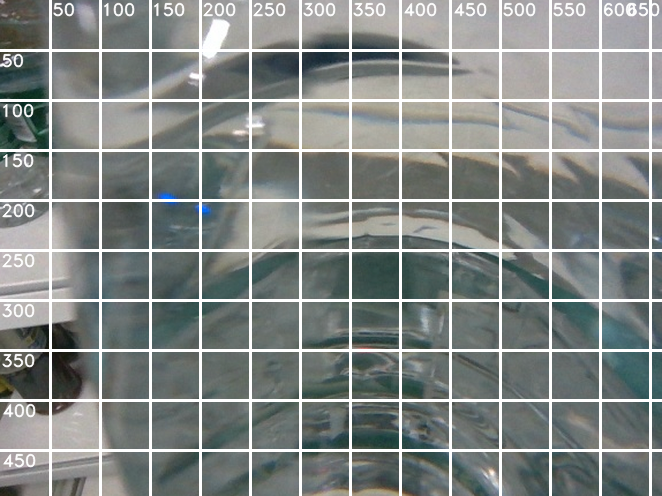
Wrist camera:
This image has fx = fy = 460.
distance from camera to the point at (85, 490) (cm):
78
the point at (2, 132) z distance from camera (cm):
37
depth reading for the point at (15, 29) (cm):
32
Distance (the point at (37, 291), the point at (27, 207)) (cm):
10
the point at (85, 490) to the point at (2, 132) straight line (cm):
67
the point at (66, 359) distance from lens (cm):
61
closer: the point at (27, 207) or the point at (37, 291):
point at (37, 291)
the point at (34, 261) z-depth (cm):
38
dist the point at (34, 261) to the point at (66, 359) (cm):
28
